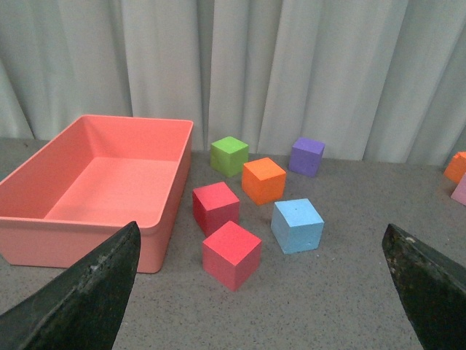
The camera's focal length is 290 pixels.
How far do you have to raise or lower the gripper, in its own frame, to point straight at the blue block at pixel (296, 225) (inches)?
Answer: down by 8.2 inches
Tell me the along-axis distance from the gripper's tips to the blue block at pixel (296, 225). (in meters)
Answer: around 0.261 meters
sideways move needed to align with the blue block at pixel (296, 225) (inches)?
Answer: right by 3.4 inches
